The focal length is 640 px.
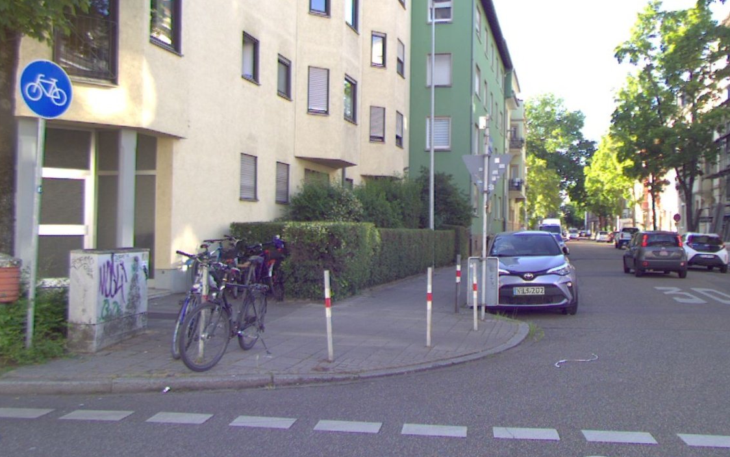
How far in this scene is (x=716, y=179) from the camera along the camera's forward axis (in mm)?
41599

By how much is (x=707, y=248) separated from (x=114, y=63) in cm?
2245

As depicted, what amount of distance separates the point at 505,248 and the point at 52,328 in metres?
8.83

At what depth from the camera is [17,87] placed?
22.4ft

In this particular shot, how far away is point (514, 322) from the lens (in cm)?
968

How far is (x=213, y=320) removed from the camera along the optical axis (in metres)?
7.02

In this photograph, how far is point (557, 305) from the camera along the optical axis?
11.7 meters

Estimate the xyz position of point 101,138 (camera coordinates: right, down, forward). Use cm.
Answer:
(-514, -171, 1302)

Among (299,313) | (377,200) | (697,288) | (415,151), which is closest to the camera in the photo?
(299,313)

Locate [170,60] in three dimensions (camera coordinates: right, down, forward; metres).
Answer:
(-3.57, -2.99, 12.12)

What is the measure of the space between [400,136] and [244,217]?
1575 cm

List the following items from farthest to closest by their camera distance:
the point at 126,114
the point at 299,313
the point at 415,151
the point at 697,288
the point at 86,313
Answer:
the point at 415,151 > the point at 697,288 > the point at 126,114 > the point at 299,313 > the point at 86,313

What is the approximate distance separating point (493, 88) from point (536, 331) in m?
35.9

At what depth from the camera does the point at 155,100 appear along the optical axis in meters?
11.7

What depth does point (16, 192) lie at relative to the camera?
10614 mm

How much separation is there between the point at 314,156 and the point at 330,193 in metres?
2.69

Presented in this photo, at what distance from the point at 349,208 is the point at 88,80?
7640 mm

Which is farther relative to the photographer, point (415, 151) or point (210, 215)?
point (415, 151)

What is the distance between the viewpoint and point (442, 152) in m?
30.4

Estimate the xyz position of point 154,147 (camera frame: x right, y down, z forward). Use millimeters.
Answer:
(-3979, -1481, 12526)

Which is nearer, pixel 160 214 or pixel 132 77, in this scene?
pixel 132 77

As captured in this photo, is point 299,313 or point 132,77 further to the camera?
point 132,77

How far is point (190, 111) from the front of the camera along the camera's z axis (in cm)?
1312
